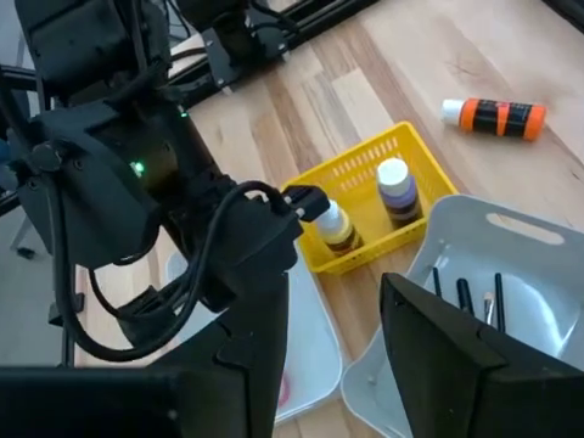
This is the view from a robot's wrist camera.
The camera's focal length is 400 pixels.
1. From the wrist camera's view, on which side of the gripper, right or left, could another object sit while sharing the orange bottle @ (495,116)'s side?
Right
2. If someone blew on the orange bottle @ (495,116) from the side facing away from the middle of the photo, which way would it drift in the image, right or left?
Left
